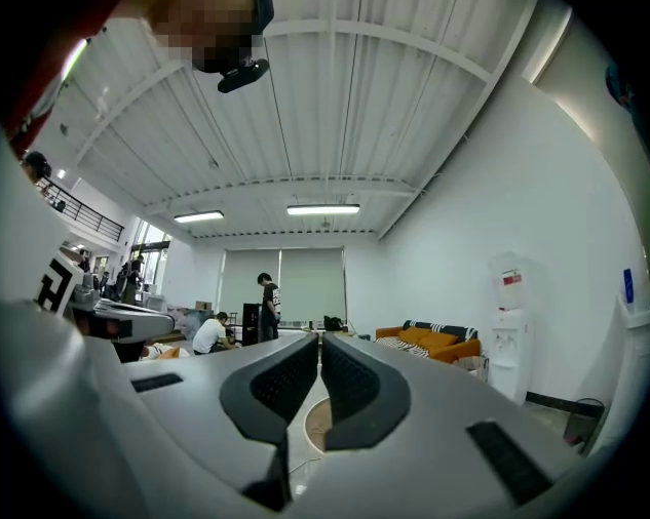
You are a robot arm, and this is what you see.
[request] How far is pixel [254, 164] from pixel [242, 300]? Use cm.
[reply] ~333.5 cm.
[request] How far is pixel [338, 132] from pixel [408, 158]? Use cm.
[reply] ~100.9 cm.
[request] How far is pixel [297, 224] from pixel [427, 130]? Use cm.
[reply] ~301.2 cm.
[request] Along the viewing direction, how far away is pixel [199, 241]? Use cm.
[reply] ~408.3 cm.
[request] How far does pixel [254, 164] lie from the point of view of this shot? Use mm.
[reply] ~1867 mm.
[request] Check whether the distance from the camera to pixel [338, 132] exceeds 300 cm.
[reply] No.
